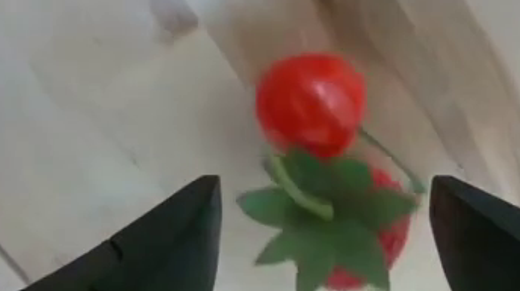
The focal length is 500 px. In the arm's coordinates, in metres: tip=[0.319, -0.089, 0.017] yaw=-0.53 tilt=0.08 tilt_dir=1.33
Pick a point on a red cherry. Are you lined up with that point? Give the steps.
Red cherry: at (310, 101)
Spot straight below the gripper: (338, 185)
Gap right in the picture: about -0.006 m
Gap up in the picture: about 0.021 m
Picture right, in the arm's axes = (cos(yaw), sin(yaw)) = (cos(-0.53), sin(-0.53)) = (0.863, -0.506)
Picture up, in the arm's axes = (-sin(yaw), cos(yaw)) = (0.506, 0.863)
Move = gap right * picture right + gap up * picture up = -0.006 * (0.863, -0.506) + 0.021 * (0.506, 0.863) = (0.005, 0.021) m
Goal = tip + move = (0.319, -0.089) + (0.005, 0.021) = (0.324, -0.068) m
Length of the move = sqrt(0.005^2 + 0.021^2) = 0.022 m
Lined up (within 0.02 m)? 0.022 >= 0.02, so no
